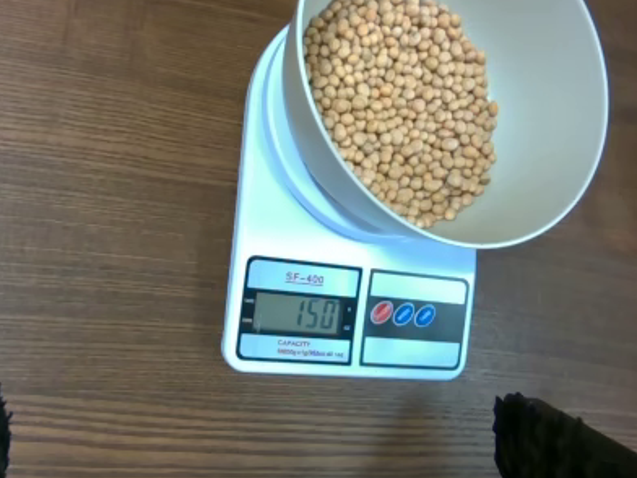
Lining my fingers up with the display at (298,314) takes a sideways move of 1.8 centimeters to the right.
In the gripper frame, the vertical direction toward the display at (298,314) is down.
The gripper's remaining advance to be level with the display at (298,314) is 16.8 centimeters.
